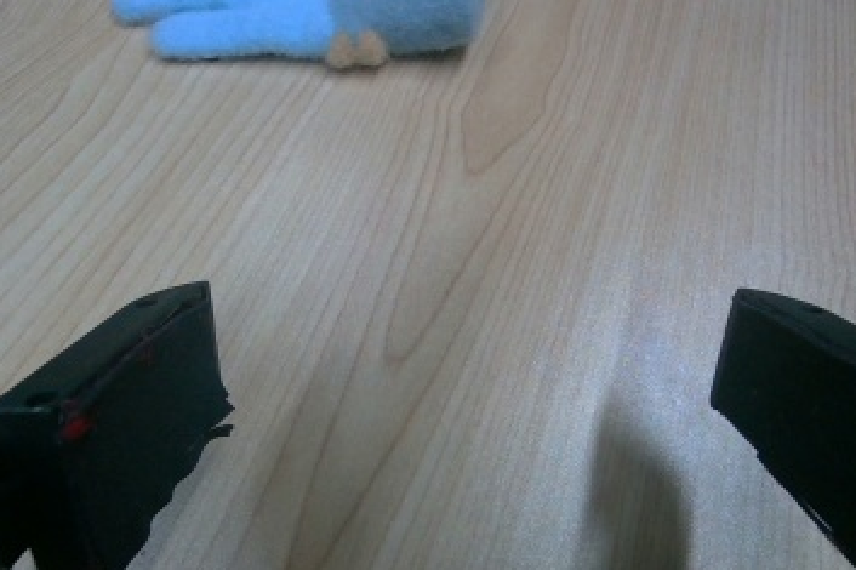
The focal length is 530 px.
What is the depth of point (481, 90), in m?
0.16
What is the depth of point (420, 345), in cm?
11.9
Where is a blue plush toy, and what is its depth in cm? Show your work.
Position in the image: (347, 30)
Edge pixels: (153, 32), (474, 32)
Size in pixels = 474 - 153 = 321 px
Actual size ≈ 10.2 cm
Depth = focal length · actual size / size in pixels = 530 · 10.2 / 321 = 16.8 cm
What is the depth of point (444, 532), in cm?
10.0
